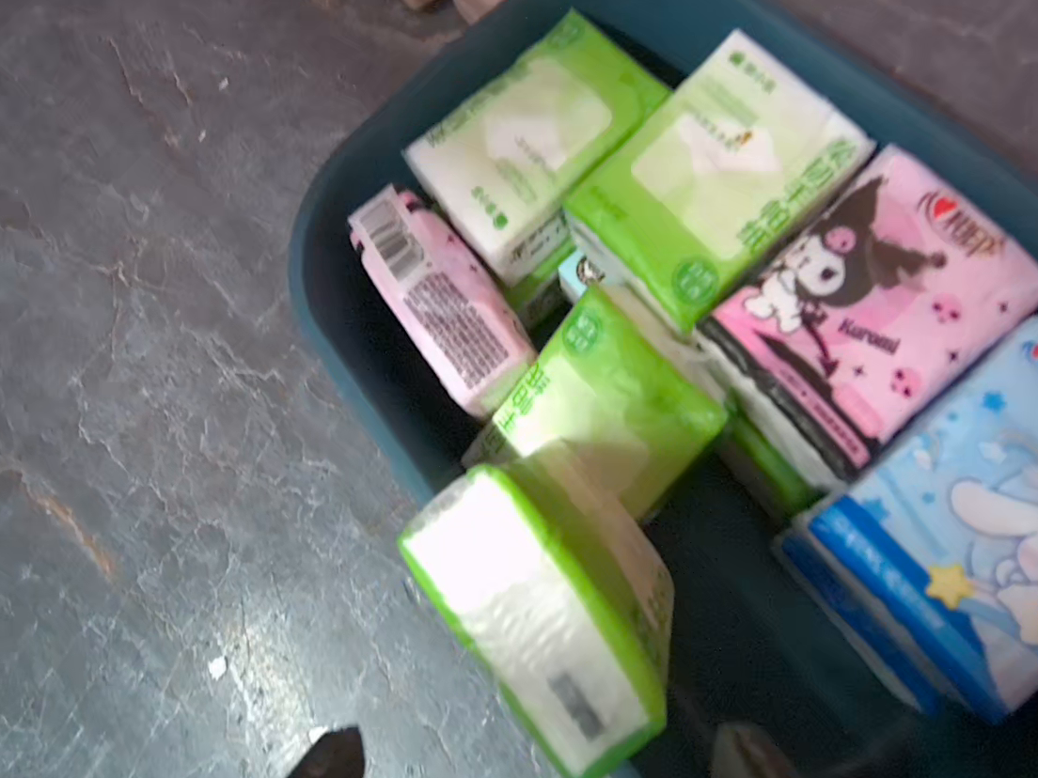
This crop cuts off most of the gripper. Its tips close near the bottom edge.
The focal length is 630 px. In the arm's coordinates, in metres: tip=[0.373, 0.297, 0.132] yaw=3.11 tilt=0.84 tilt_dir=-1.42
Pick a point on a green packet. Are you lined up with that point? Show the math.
Green packet: pixel (537, 569)
Going straight down, the gripper lands at: (552, 753)
Offset right in the image ~ -0.001 m
Offset up in the image ~ 0.028 m
Image right, in the arm's axes = (cos(yaw), sin(yaw)) = (cos(3.11), sin(3.11)) = (-1.000, 0.032)
Image up, in the arm's axes = (-sin(yaw), cos(yaw)) = (-0.032, -1.000)
Move = offset right * image right + offset up * image up = -0.001 * (-1.000, 0.032) + 0.028 * (-0.032, -1.000) = (0.000, -0.028) m
Goal = tip + move = (0.373, 0.297) + (0.000, -0.028) = (0.373, 0.269) m
Distance to move = sqrt(0.000**2 + (-0.028)**2) = 0.028 m
Lined up (within 0.02 m)? 0.028 >= 0.02, so no
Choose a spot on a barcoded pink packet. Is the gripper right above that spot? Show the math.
Barcoded pink packet: pixel (437, 287)
Going straight down, the gripper lands at: (552, 753)
Offset right in the image ~ -0.041 m
Offset up in the image ~ 0.113 m
Image right, in the arm's axes = (cos(yaw), sin(yaw)) = (cos(3.11), sin(3.11)) = (-1.000, 0.032)
Image up, in the arm's axes = (-sin(yaw), cos(yaw)) = (-0.032, -1.000)
Move = offset right * image right + offset up * image up = -0.041 * (-1.000, 0.032) + 0.113 * (-0.032, -1.000) = (0.037, -0.114) m
Goal = tip + move = (0.373, 0.297) + (0.037, -0.114) = (0.410, 0.183) m
Distance to move = sqrt(0.037**2 + (-0.114)**2) = 0.120 m
Lined up (within 0.02 m)? 0.120 >= 0.02, so no
